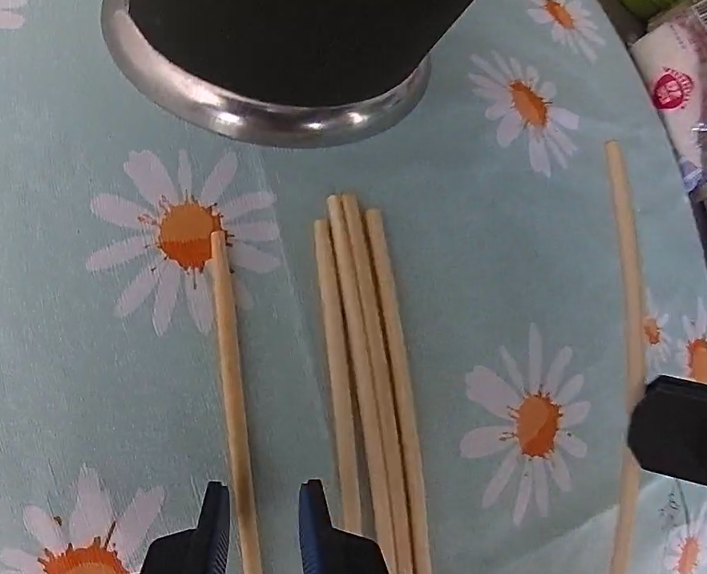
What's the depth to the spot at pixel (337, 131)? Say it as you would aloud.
Six inches.
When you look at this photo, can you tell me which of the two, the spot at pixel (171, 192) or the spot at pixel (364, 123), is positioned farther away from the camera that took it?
The spot at pixel (364, 123).
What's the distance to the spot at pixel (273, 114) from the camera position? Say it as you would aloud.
Six inches.
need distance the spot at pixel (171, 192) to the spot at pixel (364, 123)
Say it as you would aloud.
Three inches.
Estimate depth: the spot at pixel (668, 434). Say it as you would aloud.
Four inches.
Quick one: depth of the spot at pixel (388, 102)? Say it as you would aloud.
Six inches.
